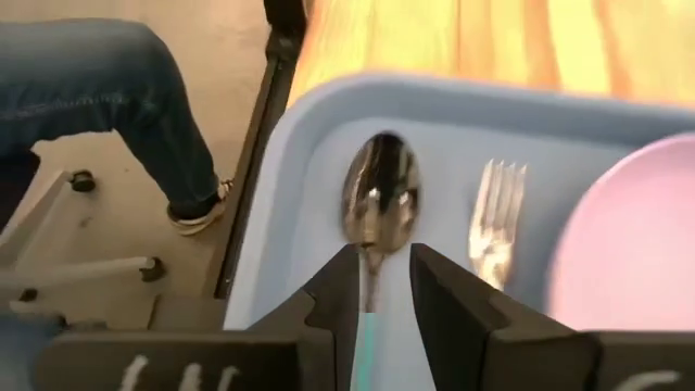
> A scanner reads this picture one horizontal line at a time, beginning with the top line. Which of the light blue handle near (369, 337) or the spoon near (379, 196) does it reach first?
The spoon
> Taking image rows numbered from the bottom, is the row of the spoon near (379, 196) minus the row of the light blue handle near (369, 337) negative or positive?
Positive
